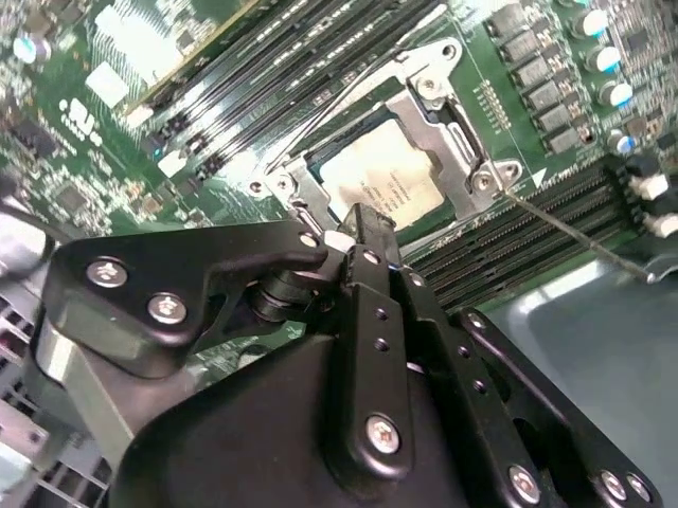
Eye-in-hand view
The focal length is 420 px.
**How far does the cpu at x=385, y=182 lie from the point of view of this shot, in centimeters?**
That's 17.7 centimeters.

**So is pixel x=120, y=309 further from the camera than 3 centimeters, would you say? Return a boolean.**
true

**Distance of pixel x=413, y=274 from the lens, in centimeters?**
Somewhere near 13.2 centimeters.

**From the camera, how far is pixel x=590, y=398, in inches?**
6.3 inches from the camera.

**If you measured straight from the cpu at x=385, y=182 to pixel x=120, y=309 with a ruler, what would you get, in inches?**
That's roughly 5.1 inches.

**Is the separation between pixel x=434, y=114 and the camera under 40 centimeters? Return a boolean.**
true

